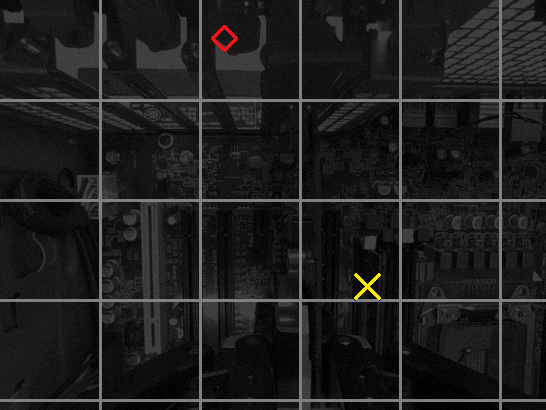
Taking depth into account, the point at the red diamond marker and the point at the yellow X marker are 6 in apart.
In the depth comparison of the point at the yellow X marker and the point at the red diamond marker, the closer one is the point at the red diamond marker.
